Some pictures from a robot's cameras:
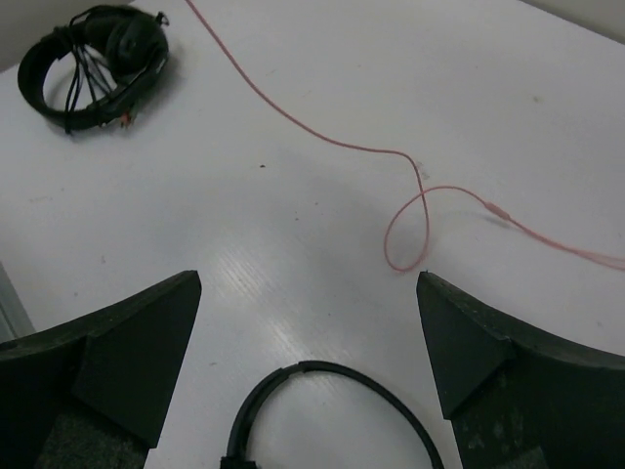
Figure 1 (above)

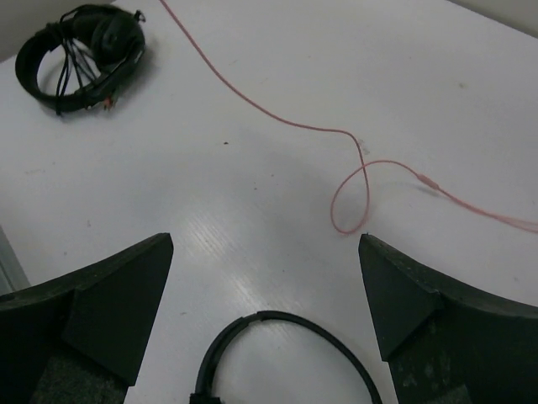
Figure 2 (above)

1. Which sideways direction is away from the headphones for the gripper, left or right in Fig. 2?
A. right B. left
A
